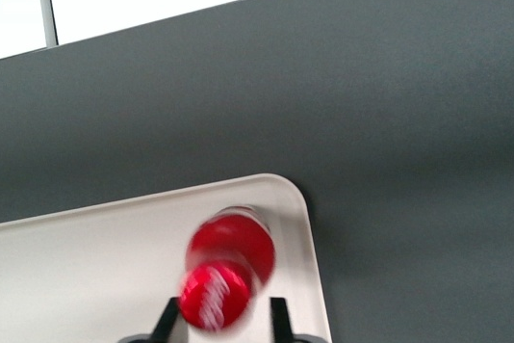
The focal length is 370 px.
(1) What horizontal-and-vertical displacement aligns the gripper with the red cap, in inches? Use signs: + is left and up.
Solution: (0.0, 0.7)
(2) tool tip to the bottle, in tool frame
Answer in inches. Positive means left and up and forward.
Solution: (-0.1, 1.0, 0.5)
